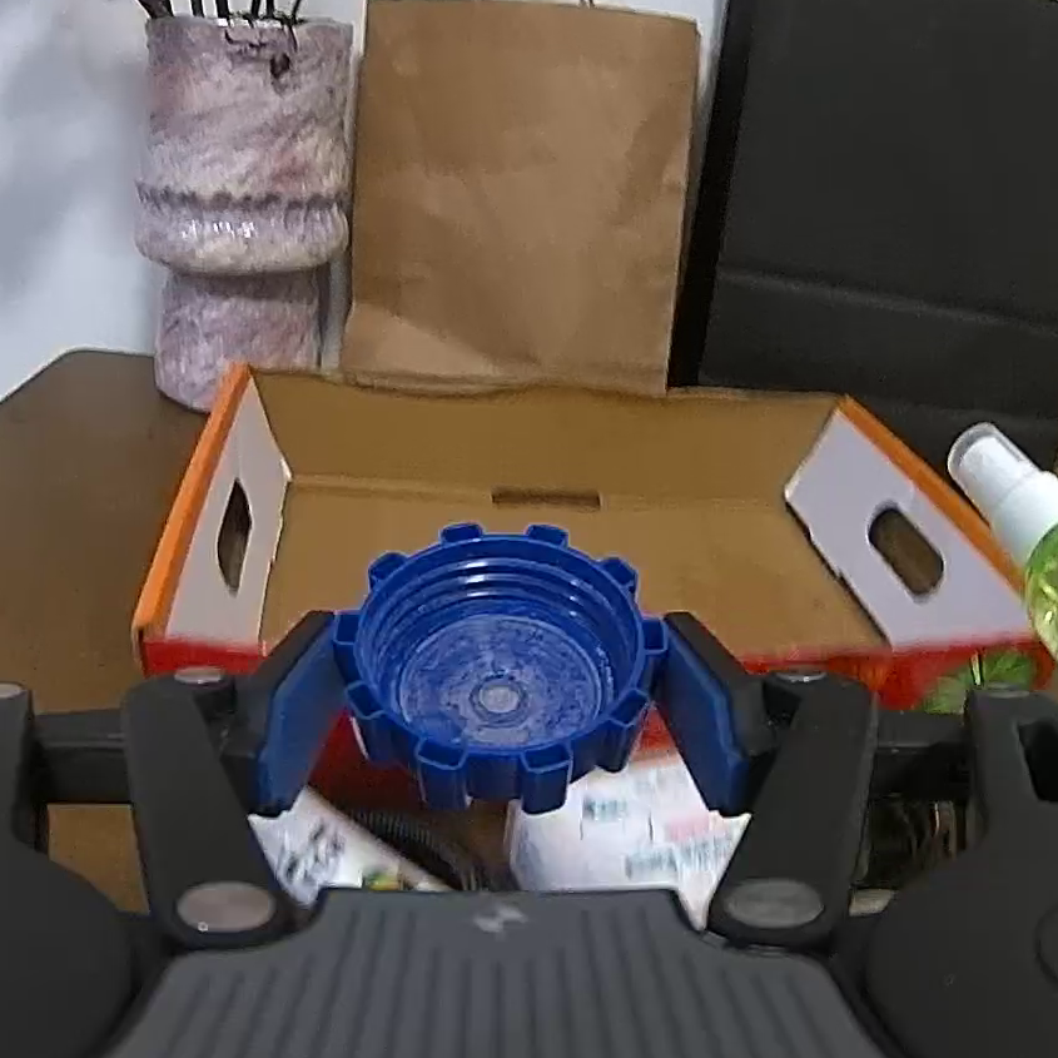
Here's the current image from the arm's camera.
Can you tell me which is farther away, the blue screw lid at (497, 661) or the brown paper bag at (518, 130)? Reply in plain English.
Between the blue screw lid at (497, 661) and the brown paper bag at (518, 130), the one lying at greater depth is the brown paper bag.
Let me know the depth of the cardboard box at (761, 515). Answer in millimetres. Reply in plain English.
The distance from the camera to the cardboard box at (761, 515) is 512 mm.
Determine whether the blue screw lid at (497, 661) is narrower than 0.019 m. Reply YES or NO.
NO
